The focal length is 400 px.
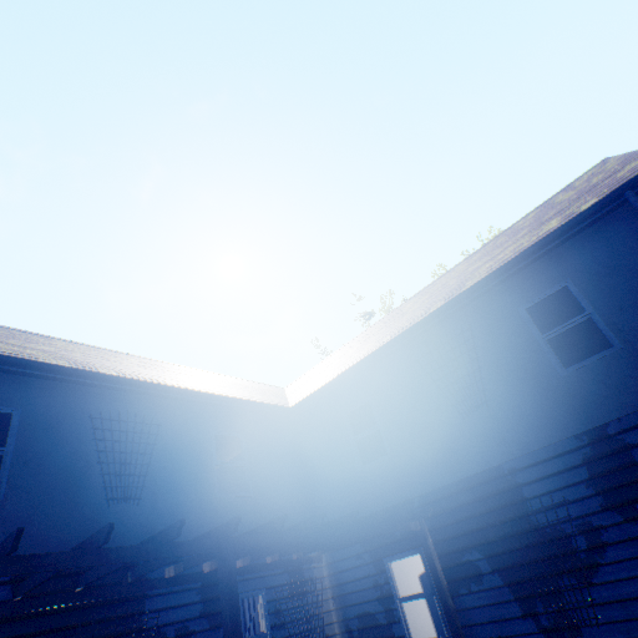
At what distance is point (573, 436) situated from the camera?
275 inches

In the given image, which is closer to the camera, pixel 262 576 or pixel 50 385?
pixel 50 385

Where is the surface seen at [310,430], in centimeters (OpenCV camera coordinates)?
(-25, 323, 1133)

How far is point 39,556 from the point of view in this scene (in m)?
3.69

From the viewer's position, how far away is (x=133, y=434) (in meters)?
8.24

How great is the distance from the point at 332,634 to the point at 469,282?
870cm

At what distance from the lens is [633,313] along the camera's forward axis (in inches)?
273

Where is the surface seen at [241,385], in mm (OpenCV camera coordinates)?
(-2963, 2558, 14854)

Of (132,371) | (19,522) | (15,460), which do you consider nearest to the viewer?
(19,522)

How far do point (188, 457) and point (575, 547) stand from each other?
7.51m

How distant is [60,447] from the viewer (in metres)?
7.15

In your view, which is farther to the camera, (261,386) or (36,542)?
(261,386)

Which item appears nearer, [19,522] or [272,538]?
[272,538]

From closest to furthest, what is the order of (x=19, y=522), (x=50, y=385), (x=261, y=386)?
(x=19, y=522)
(x=50, y=385)
(x=261, y=386)

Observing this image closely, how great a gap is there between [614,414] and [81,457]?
9.43 m

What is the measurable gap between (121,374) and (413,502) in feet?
23.2

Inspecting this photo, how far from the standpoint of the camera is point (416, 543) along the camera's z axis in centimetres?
830

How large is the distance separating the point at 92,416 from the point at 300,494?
5.62 metres

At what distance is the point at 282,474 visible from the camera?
10505 millimetres

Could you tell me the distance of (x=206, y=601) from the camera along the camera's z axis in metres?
7.41

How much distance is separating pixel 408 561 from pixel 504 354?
7.77 metres

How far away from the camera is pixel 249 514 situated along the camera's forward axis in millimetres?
9138

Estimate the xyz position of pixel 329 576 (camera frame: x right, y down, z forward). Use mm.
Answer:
(242, 6294, 9515)
